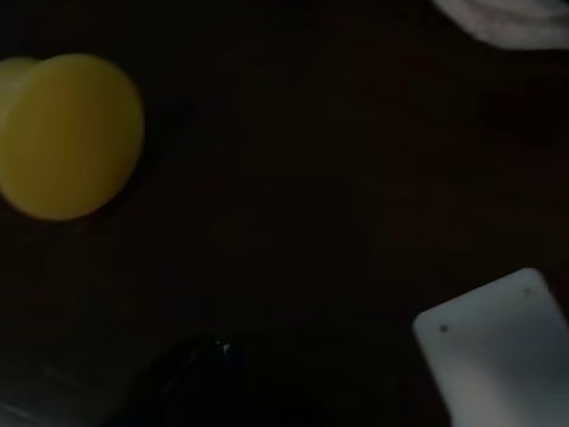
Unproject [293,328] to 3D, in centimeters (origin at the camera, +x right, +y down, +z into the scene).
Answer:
(0.2, 2.3, 12.7)

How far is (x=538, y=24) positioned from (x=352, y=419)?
9.6 centimetres

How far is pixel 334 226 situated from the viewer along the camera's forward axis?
0.134 m

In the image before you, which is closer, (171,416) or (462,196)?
(171,416)

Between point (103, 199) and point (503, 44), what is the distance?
3.68 inches

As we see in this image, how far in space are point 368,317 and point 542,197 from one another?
46 mm

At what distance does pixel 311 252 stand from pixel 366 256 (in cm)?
1.1

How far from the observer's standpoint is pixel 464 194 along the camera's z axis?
13.4 centimetres

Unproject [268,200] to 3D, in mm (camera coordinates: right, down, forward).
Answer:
(-3, -2, 137)

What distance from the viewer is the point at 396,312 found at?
12.6 centimetres

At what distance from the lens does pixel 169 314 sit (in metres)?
0.129

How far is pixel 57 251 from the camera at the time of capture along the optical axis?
13.6cm

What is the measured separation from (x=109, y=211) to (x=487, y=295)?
0.081 meters

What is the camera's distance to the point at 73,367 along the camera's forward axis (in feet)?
0.415

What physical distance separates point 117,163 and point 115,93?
0.50 inches

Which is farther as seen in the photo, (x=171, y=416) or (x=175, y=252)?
(x=175, y=252)

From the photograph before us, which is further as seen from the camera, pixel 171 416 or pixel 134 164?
pixel 134 164

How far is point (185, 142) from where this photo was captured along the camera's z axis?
0.144m

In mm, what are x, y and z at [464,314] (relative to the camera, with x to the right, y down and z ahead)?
(36, 20, 125)

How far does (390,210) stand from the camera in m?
0.134

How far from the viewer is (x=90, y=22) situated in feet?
0.514
